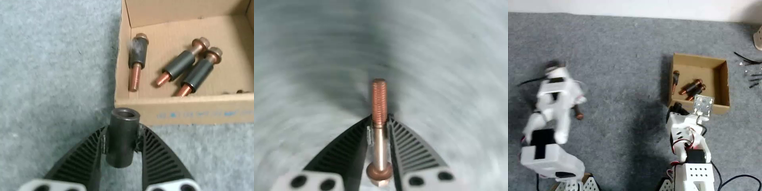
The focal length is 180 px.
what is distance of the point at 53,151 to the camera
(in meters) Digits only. 0.178
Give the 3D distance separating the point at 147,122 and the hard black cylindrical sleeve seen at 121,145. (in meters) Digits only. 0.053
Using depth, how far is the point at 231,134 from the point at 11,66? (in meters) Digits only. 0.282
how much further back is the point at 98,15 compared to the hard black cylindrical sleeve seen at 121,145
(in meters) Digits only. 0.155
